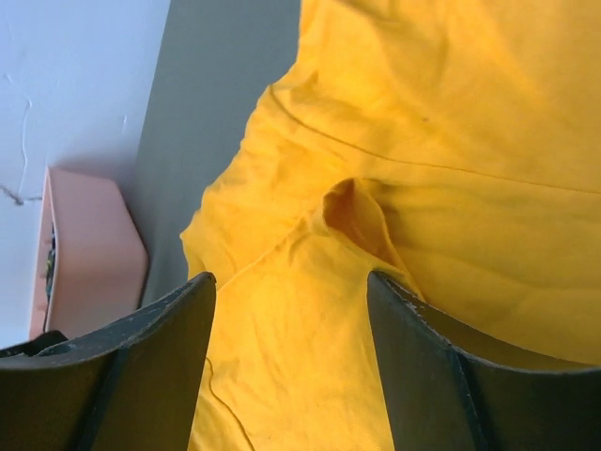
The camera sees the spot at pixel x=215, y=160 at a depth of 10.9 inches.
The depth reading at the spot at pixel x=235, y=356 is 8.8 inches.
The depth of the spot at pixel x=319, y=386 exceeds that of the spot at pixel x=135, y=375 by 3.7 inches.
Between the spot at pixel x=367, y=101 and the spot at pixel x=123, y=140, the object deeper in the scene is the spot at pixel x=123, y=140.
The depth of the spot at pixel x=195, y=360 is 4.7 inches.
